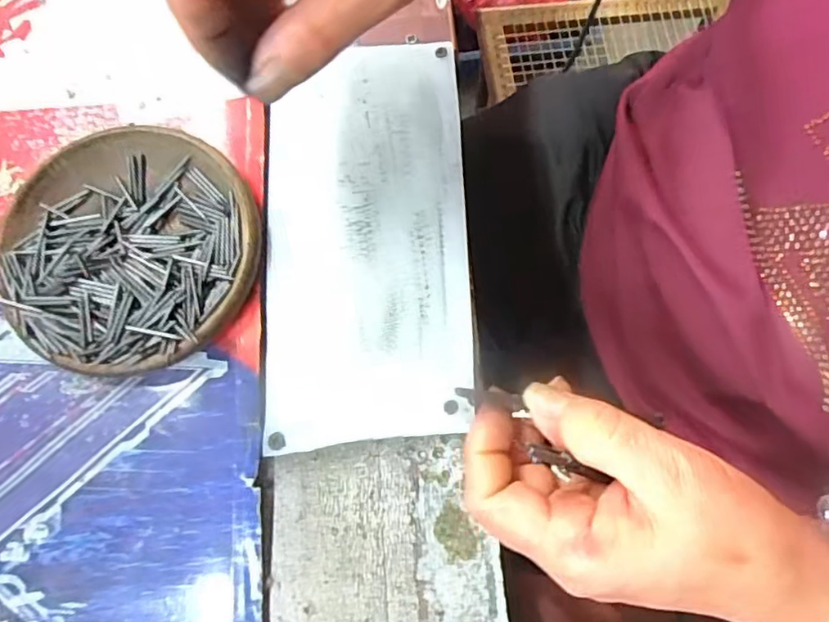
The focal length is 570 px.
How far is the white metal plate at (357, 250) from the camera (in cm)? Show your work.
Endpoints: (370, 46), (370, 439)
Physical size ≈ 18.5 cm
Apparent size = 439 - 46 = 393 px
Depth = focal length * physical size / apparent size = 570 * 18.5 / 393 = 26.8 cm
